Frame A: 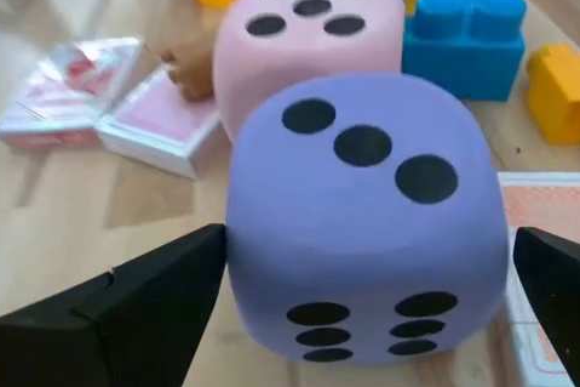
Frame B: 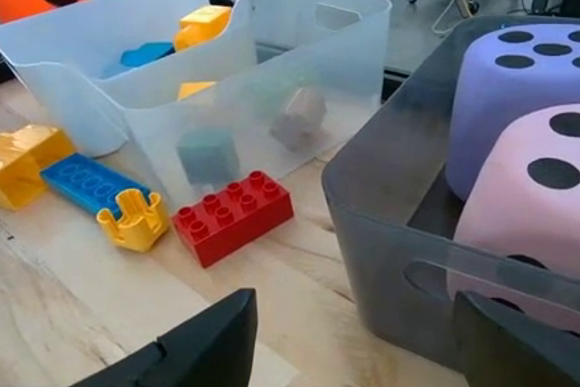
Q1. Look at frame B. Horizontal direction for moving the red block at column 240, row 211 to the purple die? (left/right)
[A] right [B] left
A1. [A] right

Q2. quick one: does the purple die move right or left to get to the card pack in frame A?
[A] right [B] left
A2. [A] right

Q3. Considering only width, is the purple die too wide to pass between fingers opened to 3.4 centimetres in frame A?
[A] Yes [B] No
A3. [A] Yes

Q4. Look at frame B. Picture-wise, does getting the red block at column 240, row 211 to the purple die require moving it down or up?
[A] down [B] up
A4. [B] up

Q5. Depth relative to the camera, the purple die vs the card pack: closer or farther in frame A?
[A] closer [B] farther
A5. [A] closer

